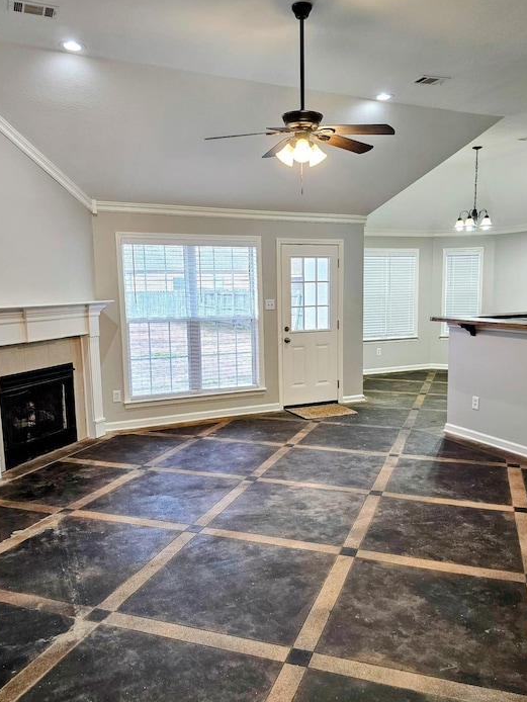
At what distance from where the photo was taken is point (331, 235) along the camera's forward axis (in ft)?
21.6

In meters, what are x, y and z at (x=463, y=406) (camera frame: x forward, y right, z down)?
(5.17, 2.02, 0.56)

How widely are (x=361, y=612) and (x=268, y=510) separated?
4.12ft

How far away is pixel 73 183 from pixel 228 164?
149 cm

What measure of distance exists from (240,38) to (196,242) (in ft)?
9.18

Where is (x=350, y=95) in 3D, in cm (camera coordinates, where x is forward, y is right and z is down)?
(430, 71, -207)

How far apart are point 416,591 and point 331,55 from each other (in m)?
3.30

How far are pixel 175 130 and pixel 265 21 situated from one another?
1.69 m

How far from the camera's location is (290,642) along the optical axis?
2.19 m

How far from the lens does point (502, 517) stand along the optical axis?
11.0 feet

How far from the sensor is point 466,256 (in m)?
8.76

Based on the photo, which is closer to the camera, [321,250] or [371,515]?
[371,515]

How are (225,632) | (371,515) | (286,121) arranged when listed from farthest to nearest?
(371,515) → (286,121) → (225,632)

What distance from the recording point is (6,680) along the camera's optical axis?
2031mm

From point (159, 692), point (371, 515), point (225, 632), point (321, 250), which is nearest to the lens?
point (159, 692)

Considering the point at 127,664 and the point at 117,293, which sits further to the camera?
the point at 117,293

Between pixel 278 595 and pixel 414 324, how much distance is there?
7176 mm

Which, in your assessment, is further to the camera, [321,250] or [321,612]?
[321,250]

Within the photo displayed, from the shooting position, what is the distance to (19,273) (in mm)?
4539

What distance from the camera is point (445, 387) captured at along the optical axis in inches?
303

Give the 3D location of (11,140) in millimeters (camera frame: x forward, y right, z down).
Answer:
(4380, -2051, -1715)

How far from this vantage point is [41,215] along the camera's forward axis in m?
4.78

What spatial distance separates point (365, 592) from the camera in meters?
2.55
